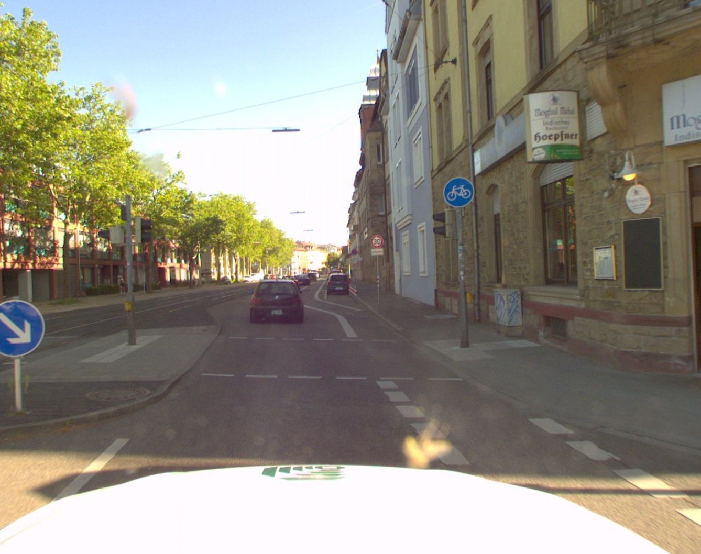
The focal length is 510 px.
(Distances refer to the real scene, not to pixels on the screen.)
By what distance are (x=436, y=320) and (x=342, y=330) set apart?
332cm

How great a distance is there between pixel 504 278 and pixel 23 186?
106 feet

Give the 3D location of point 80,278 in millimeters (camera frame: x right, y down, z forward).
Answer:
(-26198, 141, 46462)

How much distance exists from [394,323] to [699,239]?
325 inches

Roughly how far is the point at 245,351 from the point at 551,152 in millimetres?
6499

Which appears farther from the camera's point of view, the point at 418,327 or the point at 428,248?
the point at 428,248

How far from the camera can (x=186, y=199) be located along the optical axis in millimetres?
55851

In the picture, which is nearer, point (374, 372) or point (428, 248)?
point (374, 372)

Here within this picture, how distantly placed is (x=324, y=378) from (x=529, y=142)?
4834 mm

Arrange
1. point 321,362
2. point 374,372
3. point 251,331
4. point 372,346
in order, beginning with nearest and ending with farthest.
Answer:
point 374,372, point 321,362, point 372,346, point 251,331

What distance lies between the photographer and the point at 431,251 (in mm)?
20454

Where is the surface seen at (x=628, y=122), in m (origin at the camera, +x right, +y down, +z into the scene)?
(3.81, -2.12, 7.52)

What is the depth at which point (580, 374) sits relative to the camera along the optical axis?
7520 mm

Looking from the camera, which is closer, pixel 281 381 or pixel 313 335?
pixel 281 381

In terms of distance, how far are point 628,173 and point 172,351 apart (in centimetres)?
830

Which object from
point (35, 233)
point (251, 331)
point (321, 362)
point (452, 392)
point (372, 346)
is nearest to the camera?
point (452, 392)

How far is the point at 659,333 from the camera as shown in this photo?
24.3ft

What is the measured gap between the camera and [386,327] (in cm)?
1505

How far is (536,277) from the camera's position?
35.9 feet

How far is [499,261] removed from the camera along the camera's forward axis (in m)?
13.5

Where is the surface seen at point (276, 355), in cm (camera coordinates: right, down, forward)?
(-148, 151, 976)

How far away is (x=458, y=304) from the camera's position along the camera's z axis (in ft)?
54.5

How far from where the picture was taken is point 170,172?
49654 millimetres
